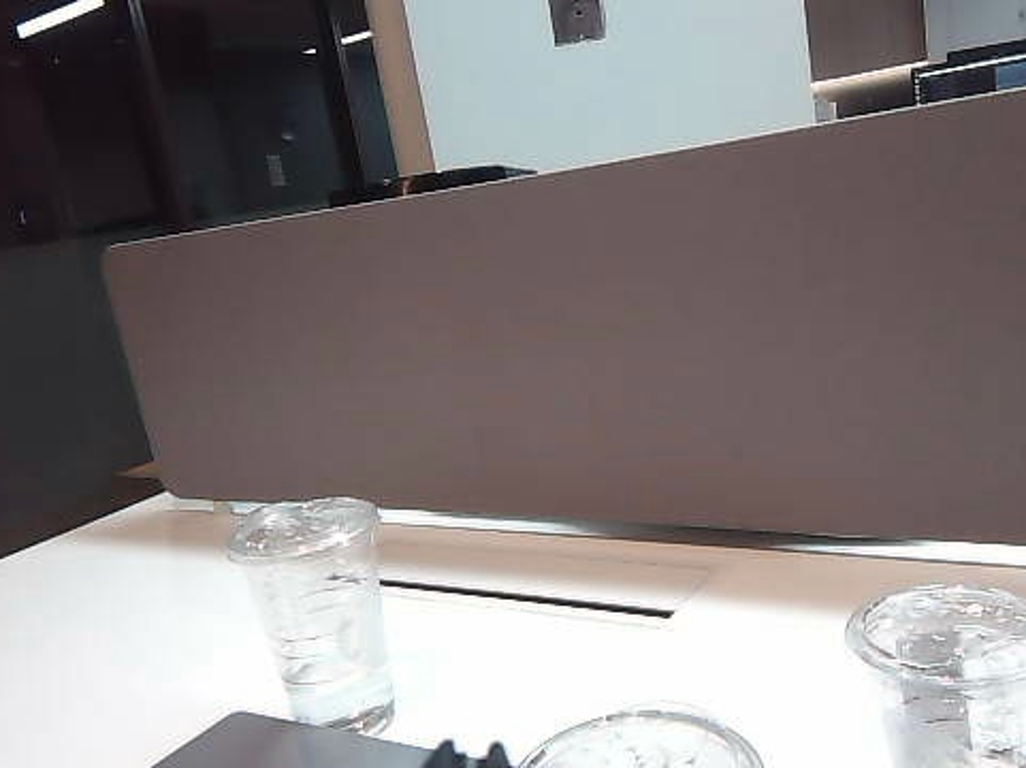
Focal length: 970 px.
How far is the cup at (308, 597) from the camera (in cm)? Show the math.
Real size ≈ 14.3 cm
Edge pixels: (300, 502), (319, 723)
Size in pixels = √((319 − 300)² + (723 − 502)²) = 222 px
Distance = focal length × real size ÷ size in pixels = 970 × 14.3 ÷ 222 = 62.5 cm
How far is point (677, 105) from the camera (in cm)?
242.1
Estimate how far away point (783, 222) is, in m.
0.724
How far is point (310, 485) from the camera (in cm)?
110.3
